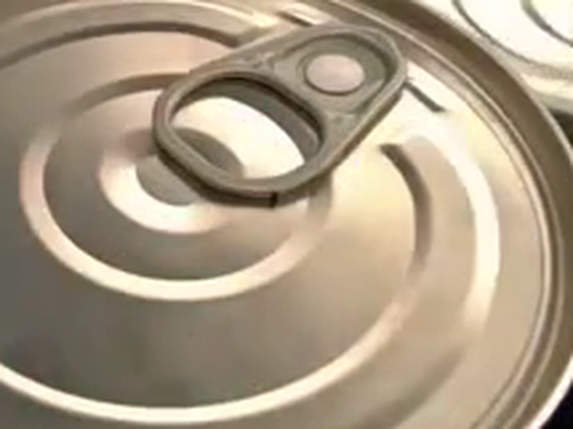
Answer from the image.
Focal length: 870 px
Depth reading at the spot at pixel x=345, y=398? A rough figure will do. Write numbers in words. eight centimetres
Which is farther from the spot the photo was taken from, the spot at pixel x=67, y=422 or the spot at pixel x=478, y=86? the spot at pixel x=478, y=86
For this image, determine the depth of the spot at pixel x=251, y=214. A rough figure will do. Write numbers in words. nine centimetres
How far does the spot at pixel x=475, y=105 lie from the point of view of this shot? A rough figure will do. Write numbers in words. ten centimetres
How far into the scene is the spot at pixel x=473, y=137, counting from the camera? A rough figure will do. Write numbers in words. ten centimetres
